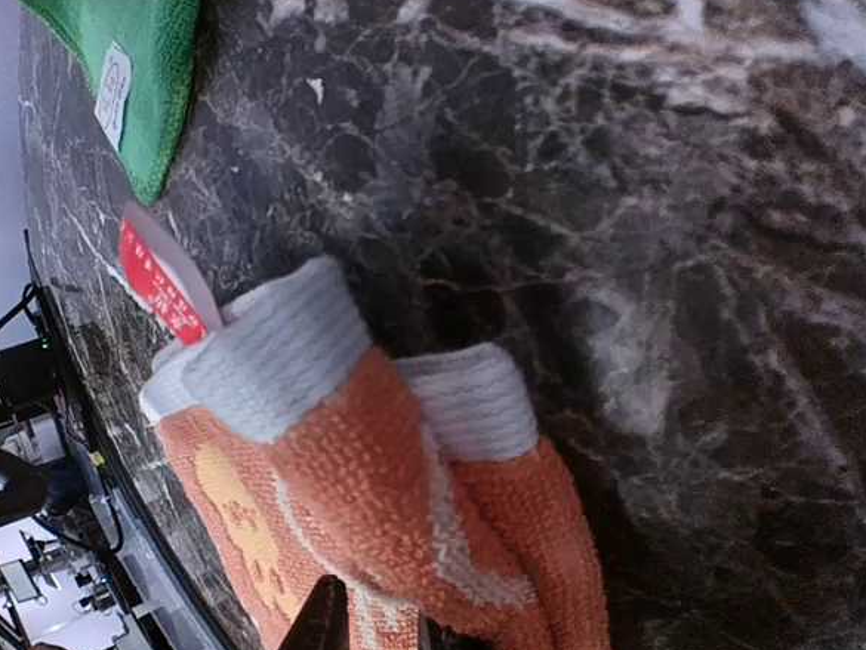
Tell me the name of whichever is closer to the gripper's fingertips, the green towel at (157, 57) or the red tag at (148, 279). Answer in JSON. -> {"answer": "red tag"}
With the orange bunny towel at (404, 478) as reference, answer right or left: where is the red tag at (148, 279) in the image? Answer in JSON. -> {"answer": "left"}
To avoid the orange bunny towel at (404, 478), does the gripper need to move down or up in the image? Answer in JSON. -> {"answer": "down"}
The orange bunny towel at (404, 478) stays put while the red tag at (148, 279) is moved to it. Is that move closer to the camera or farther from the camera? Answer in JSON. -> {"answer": "closer"}
